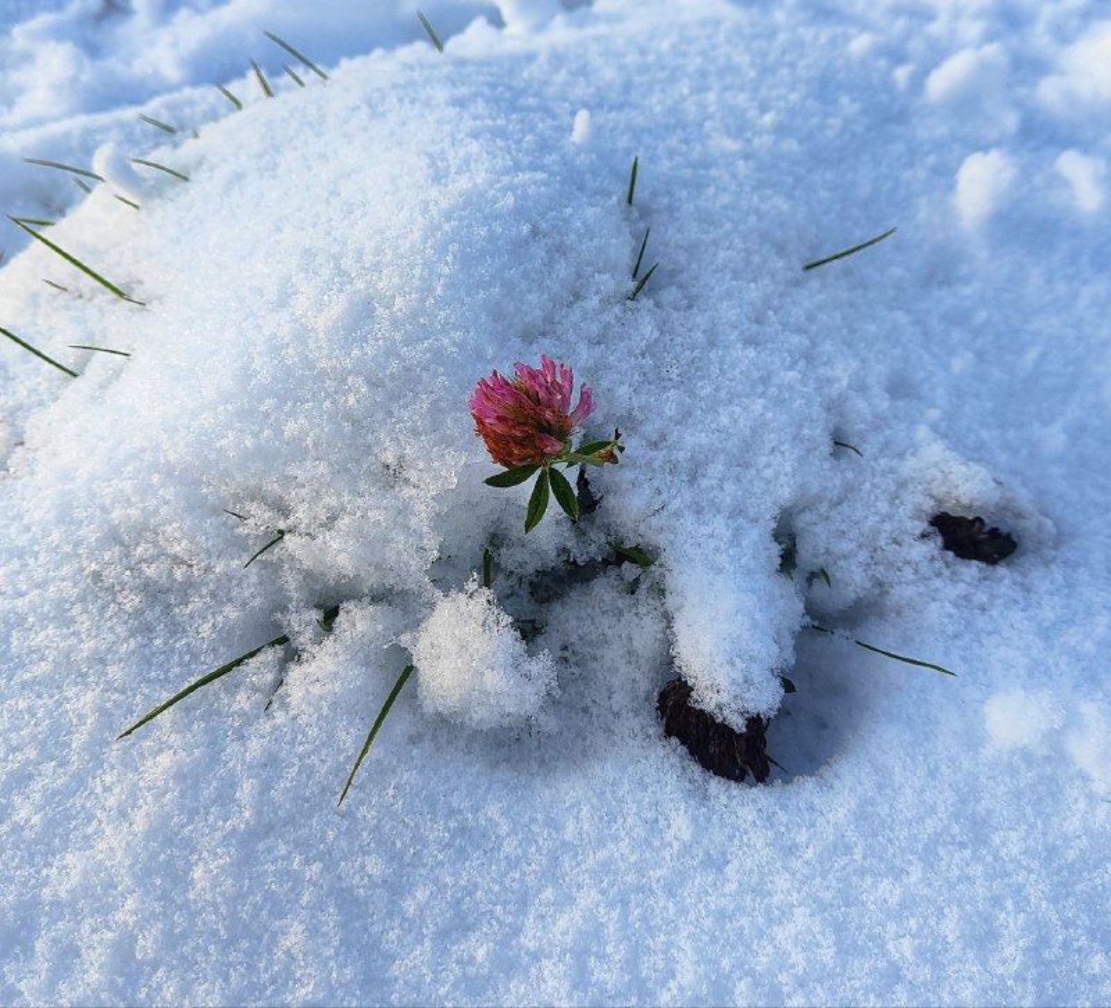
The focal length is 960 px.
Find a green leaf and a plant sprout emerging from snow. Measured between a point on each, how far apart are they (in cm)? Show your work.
Green leaf: at (203, 683), depth ~ 21.9 cm
Plant sprout emerging from snow: at (538, 432), depth ~ 20.2 cm
Gap in the image plane ~ 9.5 cm
Depth gap = 21.9 - 20.2 = 1.7 cm
Total distance = sqrt(gap in the image plane**2 + depth gap**2) = sqrt(9.5**2 + 1.7**2) = 9.7 cm
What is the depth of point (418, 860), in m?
0.21
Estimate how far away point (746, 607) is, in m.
0.23
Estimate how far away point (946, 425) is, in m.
0.27
